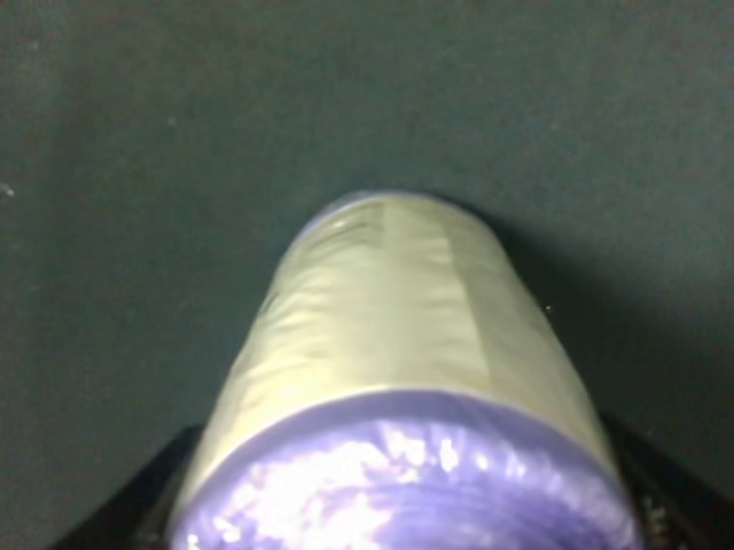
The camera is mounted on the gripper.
<question>From where the camera is, is the spot at (x=535, y=246) the more distant one compared to the spot at (x=418, y=533)?</question>
<answer>yes</answer>
<question>Checking: how far is the spot at (x=8, y=70) from my camera right now?</question>
<answer>0.180 m</answer>
<question>Along the viewing direction, how far away is the spot at (x=166, y=225)?</question>
<answer>0.193 m</answer>
<question>Could you tell me how far apart the spot at (x=535, y=246) and the spot at (x=26, y=109) really are?</question>
<answer>0.140 m</answer>
<question>What depth does the camera see the spot at (x=192, y=128) at?</question>
<answer>0.185 m</answer>
<question>camera to the spot at (x=26, y=109) distance pls</question>
<answer>0.183 m</answer>
<question>what is distance of the spot at (x=617, y=280) to the camera</question>
<answer>0.198 m</answer>
